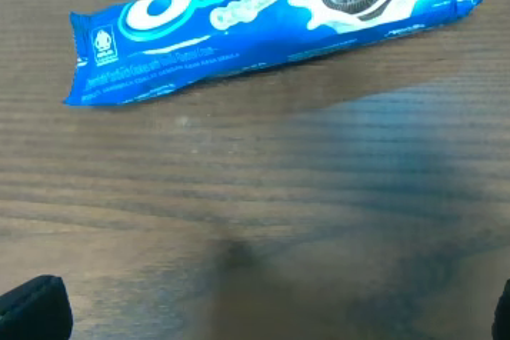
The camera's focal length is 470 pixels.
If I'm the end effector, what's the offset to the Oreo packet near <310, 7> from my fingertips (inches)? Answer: right: 1, then up: 1, then forward: 5
